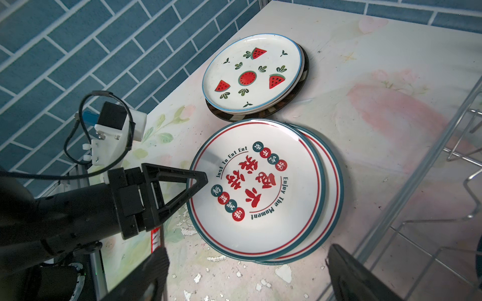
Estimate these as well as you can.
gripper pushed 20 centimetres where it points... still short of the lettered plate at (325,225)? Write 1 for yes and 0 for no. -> 0
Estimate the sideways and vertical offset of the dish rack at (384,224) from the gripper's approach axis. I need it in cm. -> Right by 17.2 centimetres and down by 7.4 centimetres
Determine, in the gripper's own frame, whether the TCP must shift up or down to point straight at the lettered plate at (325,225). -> Down
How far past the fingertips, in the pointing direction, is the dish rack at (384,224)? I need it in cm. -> 8.8 centimetres
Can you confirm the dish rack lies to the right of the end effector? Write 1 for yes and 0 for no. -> 1
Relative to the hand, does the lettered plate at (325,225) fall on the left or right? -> Right
